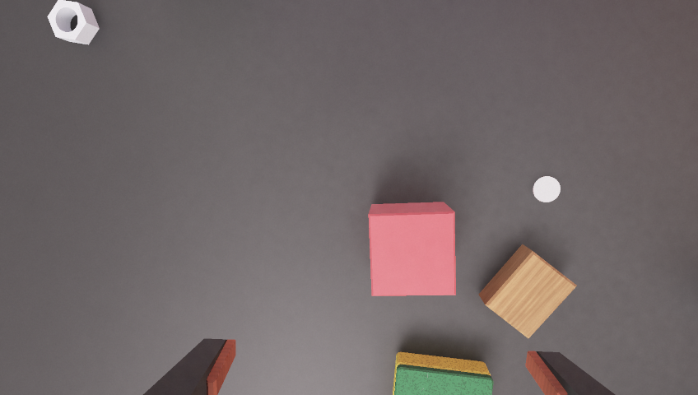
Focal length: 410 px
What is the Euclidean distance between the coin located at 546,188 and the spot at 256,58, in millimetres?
~223 millimetres

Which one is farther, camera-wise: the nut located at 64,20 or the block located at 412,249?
the nut

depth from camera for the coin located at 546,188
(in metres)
~0.283 metres

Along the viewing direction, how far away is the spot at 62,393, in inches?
~13.3 inches

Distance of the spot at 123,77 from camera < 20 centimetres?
nope

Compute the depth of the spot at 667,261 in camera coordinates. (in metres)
~0.283 metres

